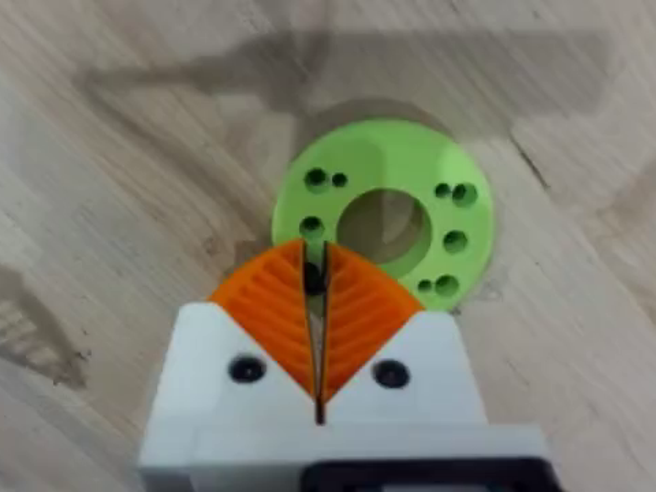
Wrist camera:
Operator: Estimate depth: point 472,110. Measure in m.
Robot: It's about 0.206 m away.
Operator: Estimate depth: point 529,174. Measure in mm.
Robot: Looks like 215 mm.
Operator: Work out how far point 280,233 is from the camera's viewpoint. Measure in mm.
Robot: Depth: 204 mm.
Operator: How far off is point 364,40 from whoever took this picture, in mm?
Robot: Approximately 195 mm.
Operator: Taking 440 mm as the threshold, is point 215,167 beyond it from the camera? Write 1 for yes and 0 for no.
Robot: 0
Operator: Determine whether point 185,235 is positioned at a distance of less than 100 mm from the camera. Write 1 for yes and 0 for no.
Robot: 0
